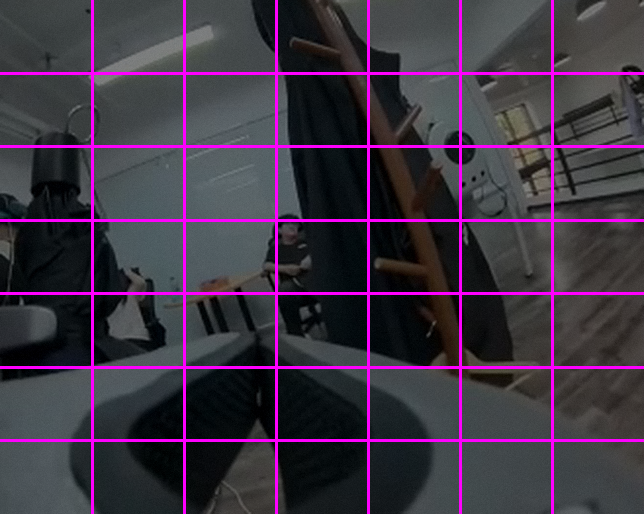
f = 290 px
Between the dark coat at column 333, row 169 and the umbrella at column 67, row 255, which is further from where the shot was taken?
The dark coat
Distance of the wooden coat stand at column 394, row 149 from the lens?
46.7 cm
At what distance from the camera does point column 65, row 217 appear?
16.5 cm
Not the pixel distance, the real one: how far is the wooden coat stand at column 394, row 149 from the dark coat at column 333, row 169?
11.8 cm
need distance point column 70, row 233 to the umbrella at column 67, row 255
1.7 cm
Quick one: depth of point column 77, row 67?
227.1 cm
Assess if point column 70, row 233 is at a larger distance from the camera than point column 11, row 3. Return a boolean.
False
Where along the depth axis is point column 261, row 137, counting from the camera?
329.9 cm
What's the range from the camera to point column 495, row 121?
375.2 cm
